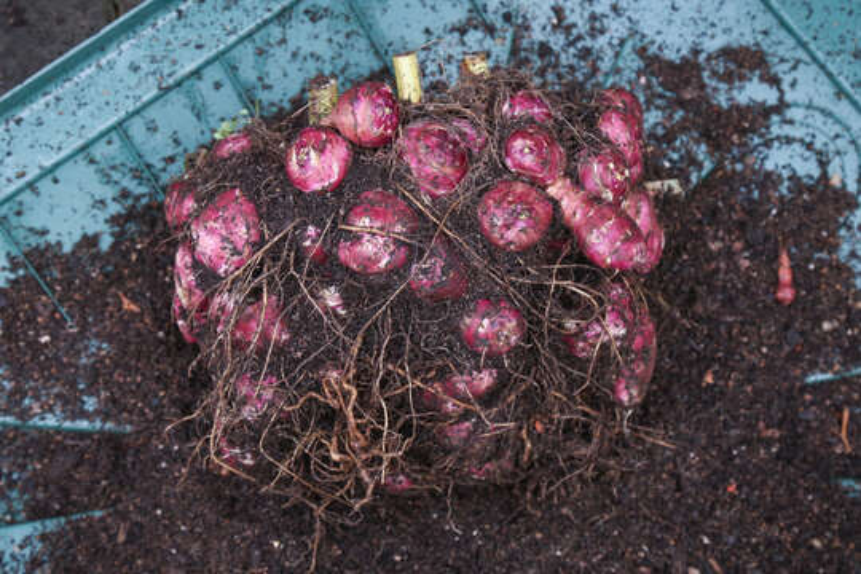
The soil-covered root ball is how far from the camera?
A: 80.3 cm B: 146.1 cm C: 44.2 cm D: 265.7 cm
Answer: C: 44.2 cm
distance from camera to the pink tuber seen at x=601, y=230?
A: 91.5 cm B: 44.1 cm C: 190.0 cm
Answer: B: 44.1 cm
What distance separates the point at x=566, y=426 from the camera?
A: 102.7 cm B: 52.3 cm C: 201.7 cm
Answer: B: 52.3 cm
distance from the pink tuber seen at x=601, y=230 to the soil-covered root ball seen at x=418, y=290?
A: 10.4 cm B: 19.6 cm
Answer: A: 10.4 cm
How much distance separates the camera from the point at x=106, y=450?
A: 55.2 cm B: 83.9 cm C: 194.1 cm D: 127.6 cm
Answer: A: 55.2 cm
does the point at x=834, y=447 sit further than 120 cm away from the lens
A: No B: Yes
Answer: A: No
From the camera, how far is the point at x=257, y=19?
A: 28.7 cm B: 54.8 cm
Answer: B: 54.8 cm
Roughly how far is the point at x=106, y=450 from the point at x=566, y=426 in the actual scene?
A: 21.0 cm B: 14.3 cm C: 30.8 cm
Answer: C: 30.8 cm
